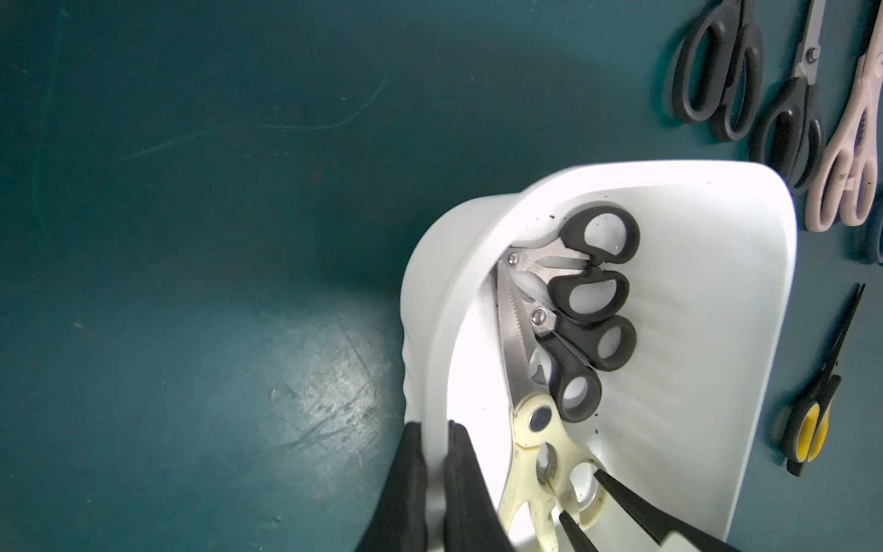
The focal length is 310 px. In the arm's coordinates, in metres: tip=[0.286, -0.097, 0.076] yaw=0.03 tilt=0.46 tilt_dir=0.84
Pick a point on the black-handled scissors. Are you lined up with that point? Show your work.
Black-handled scissors: at (734, 54)
Where the gripper would land: (396, 355)
Offset right in the image ≈ 0.213 m
Offset up in the image ≈ 0.158 m
Image right, in the arm's axes = (cos(yaw), sin(yaw)) = (cos(0.03), sin(0.03)) = (1.000, 0.030)
Image up, in the arm's axes = (-sin(yaw), cos(yaw)) = (-0.030, 1.000)
Move = offset right * image right + offset up * image up = 0.213 * (1.000, 0.030) + 0.158 * (-0.030, 1.000) = (0.208, 0.164) m
New position = tip + move = (0.286, -0.097) + (0.208, 0.164) = (0.494, 0.067) m
Distance to move = sqrt(0.208^2 + 0.164^2) = 0.265 m
Lined up (within 0.02 m)? 0.265 >= 0.02, so no
